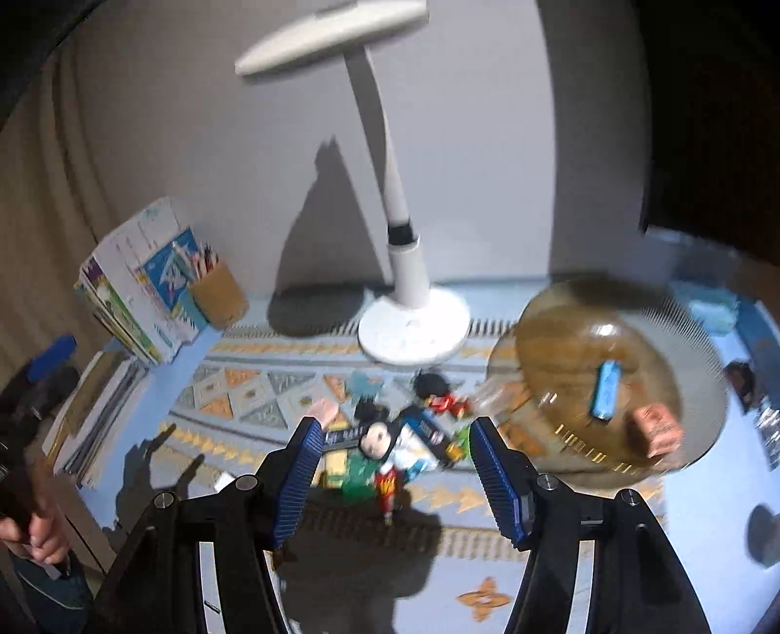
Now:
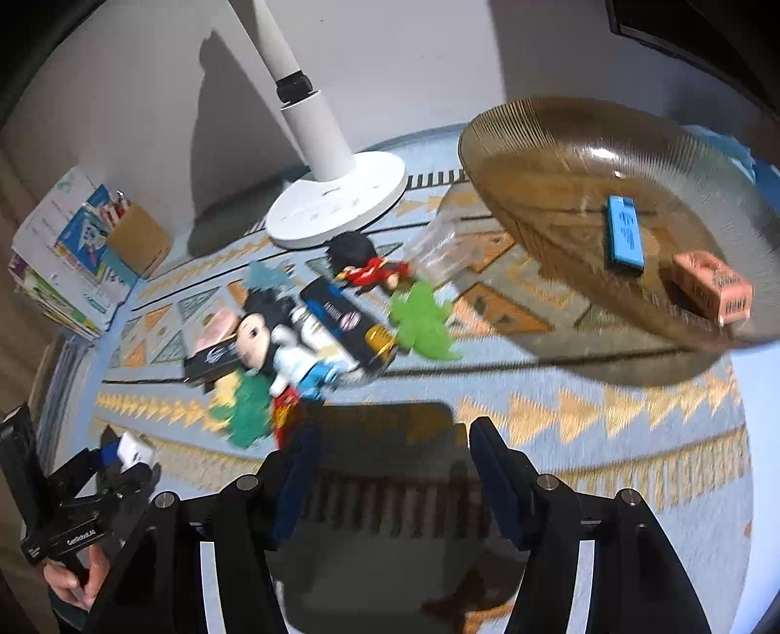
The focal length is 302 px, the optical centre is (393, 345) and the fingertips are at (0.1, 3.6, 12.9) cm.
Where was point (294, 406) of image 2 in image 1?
[393, 481]
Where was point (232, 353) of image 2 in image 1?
[348, 441]
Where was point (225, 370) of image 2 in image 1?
[340, 450]
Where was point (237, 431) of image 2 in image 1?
[347, 492]
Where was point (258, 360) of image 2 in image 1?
[380, 454]
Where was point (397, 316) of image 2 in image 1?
[462, 437]
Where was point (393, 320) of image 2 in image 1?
[458, 437]
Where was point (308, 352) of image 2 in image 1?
[409, 451]
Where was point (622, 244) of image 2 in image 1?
[601, 400]
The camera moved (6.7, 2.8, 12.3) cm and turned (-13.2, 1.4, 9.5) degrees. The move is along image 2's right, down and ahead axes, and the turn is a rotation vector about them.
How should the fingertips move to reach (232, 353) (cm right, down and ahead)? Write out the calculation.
Same point in image 1: (348, 441)
Lens distortion: too large to triangulate
Depth ≈ 19.0 cm
Right of the camera ≈ -11.2 cm
Down from the camera ≈ 0.5 cm
From the fingertips = (right, down, depth) - fingertips = (-11.2, 0.5, 19.0) - (0.1, 3.6, 12.9) = (-11.3, -3.1, 6.1) cm
If I closed now, would that point be between the fingertips? no
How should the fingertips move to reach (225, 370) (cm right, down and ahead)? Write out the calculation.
Same point in image 1: (340, 450)
Lens distortion: too large to triangulate
Depth ≈ 19.0 cm
Right of the camera ≈ -11.9 cm
Down from the camera ≈ 1.8 cm
From the fingertips = (right, down, depth) - fingertips = (-11.9, 1.8, 19.0) - (0.1, 3.6, 12.9) = (-12.0, -1.8, 6.1) cm
If I closed now, would that point be between the fingertips? no
